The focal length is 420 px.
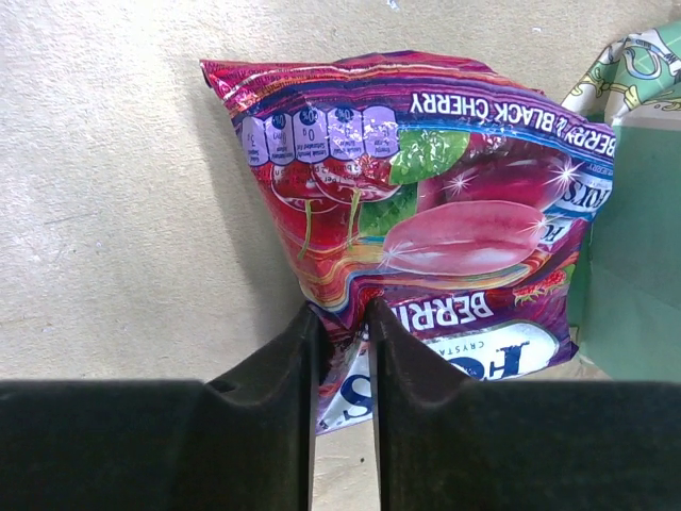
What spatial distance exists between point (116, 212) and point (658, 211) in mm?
168

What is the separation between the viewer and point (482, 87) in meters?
0.104

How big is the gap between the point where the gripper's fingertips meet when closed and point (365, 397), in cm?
3.8

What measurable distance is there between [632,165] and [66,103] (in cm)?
17.3

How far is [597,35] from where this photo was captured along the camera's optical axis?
0.157 m

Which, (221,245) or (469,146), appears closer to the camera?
(469,146)

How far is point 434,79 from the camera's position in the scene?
102 millimetres

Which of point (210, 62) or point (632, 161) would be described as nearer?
point (210, 62)

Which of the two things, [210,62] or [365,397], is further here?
[365,397]

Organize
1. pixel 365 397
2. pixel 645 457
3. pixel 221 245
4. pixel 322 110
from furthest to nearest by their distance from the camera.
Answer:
1. pixel 365 397
2. pixel 221 245
3. pixel 322 110
4. pixel 645 457

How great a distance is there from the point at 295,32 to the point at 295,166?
4.9cm

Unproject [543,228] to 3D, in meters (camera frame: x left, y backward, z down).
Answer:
(-0.059, -0.126, -0.010)

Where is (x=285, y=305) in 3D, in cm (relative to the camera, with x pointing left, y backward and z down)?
(2.3, -15.6, 1.6)

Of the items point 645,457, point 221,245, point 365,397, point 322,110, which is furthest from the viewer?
point 365,397

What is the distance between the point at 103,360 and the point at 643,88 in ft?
0.684

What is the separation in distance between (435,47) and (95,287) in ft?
0.437

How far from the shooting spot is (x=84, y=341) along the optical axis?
5.29 inches

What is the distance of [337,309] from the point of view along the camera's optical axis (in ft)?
0.410

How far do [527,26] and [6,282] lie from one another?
186mm

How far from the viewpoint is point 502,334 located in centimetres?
15.7

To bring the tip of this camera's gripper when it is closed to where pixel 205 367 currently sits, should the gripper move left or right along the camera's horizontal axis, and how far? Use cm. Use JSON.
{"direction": "left", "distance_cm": 5.2}

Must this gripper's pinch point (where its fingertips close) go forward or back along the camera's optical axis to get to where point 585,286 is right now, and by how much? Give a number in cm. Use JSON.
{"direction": "forward", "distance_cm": 2.1}

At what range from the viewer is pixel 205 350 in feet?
0.499

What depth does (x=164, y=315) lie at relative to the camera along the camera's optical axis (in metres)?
0.141

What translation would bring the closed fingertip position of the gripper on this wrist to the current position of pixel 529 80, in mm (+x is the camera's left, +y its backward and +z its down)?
(-69, -4, -83)

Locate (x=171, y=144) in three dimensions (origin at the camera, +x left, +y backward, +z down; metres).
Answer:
(0.051, -0.120, -0.034)

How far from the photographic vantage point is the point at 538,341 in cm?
16.4
